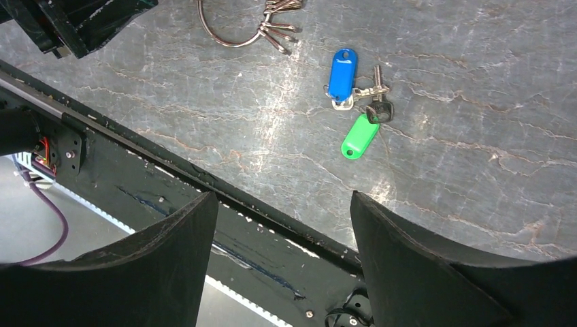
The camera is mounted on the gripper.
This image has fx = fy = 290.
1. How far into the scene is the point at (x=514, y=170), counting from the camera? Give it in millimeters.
Around 252 millimeters.
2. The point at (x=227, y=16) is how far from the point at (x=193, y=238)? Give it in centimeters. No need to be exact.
I get 26 centimeters.
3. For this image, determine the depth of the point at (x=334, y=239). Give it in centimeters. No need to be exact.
The point at (x=334, y=239) sits about 33 centimeters away.
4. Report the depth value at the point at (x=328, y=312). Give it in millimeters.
It's about 349 millimeters away.
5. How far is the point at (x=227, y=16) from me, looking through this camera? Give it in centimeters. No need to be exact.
30 centimeters or so.
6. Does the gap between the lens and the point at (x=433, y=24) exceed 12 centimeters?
yes
